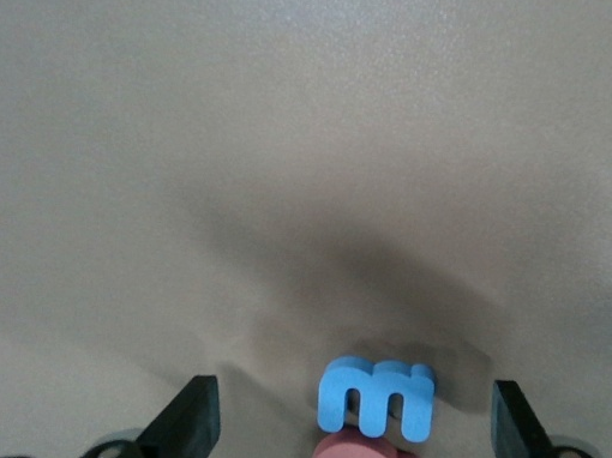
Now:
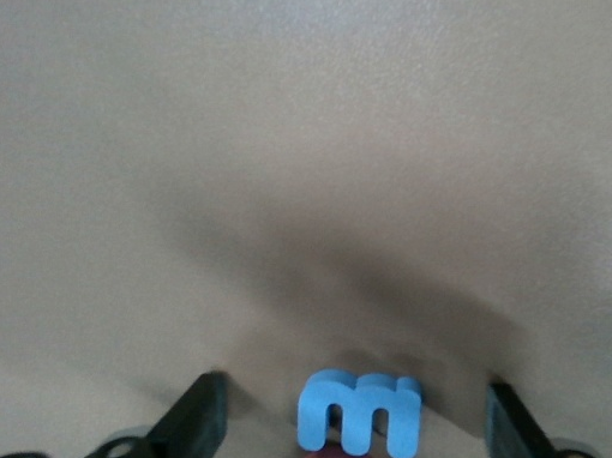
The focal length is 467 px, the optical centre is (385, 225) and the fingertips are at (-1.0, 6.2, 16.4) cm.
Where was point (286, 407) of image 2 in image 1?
[306, 391]
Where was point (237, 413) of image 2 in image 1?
[259, 396]
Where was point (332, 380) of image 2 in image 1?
[351, 366]
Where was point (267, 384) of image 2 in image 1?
[287, 369]
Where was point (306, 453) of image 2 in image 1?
[325, 435]
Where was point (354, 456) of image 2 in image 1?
[371, 437]
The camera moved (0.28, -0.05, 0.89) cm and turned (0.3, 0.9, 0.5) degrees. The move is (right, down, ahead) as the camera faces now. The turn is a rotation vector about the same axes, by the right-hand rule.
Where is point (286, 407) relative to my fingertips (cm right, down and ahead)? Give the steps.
Same point in image 1: (306, 391)
Lens distortion: small
Corrected for the turn = (306, 391) rotated by (-0.3, -0.9, -0.5) degrees = (300, 395)
Disparity in x = 300 − 286 = 14 px
Pixels from centre = 300 − 385 = -85 px
Depth = (focal length × move right − pixels from centre × move ahead) ÷ disparity = (467 × 0.28 − (-85) × 0.89) ÷ 14 = (130.76 − (-75.65)) ÷ 14 = 206.41 ÷ 14 = 14.7 cm
Right of the camera = (x − centre x) × depth ÷ focal length = (286 − 385) × 14.7 ÷ 467 = -3.1 cm
Down from the camera = (y − centre y) × depth ÷ focal length = (407 − 225) × 14.7 ÷ 467 = 5.7 cm
Offset = (right, down, depth) − fingertips = (-3.1, 5.7, 14.7) − (-1.0, 6.2, 16.4) = (-2.1, -0.5, -1.7) cm
If I closed now, would that point be between the fingertips? maybe
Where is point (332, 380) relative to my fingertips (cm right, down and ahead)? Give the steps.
Same point in image 1: (351, 366)
Lens distortion: small
Corrected for the turn = (351, 366) rotated by (-0.3, -0.9, -0.5) degrees = (345, 369)
Disparity in x = 345 − 332 = 13 px
Pixels from centre = 345 − 385 = -40 px
Depth = (focal length × move right − pixels from centre × move ahead) ÷ disparity = (467 × 0.28 − (-40) × 0.89) ÷ 13 = (130.76 − (-35.6)) ÷ 13 = 166.36 ÷ 13 = 12.8 cm
Right of the camera = (x − centre x) × depth ÷ focal length = (332 − 385) × 12.8 ÷ 467 = -1.5 cm
Down from the camera = (y − centre y) × depth ÷ focal length = (380 − 225) × 12.8 ÷ 467 = 4.2 cm
Offset = (right, down, depth) − fingertips = (-1.5, 4.2, 12.8) − (-1.0, 6.2, 16.4) = (-0.5, -2.0, -3.6) cm
If I closed now, would that point be between the fingertips? no
